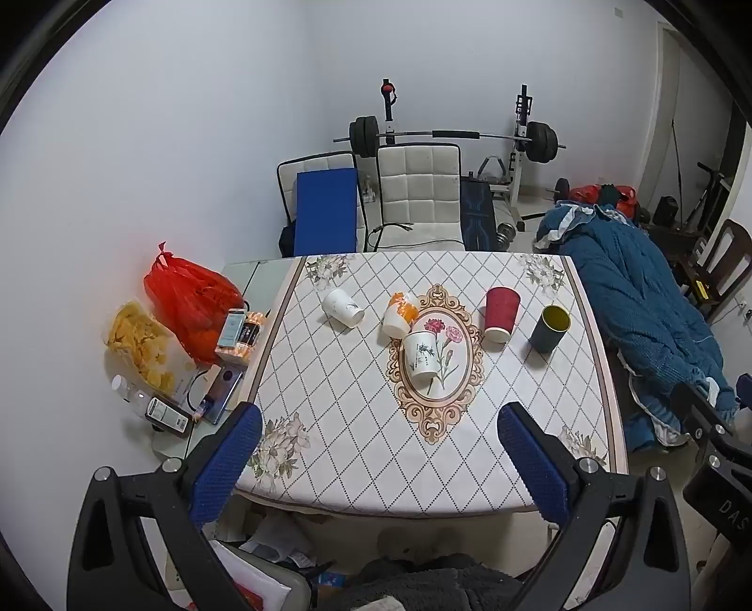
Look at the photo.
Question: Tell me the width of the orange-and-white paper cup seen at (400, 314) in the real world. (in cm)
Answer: 6.5

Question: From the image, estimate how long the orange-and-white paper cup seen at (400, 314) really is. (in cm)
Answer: 9.0

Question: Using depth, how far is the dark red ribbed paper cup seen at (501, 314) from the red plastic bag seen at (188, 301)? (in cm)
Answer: 75.6

